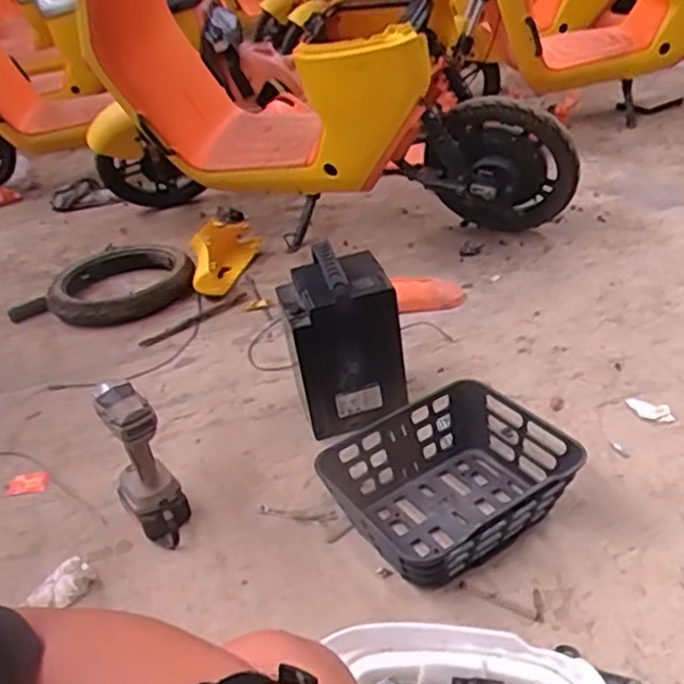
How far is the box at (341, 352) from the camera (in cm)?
122.1
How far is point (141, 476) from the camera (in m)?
1.004
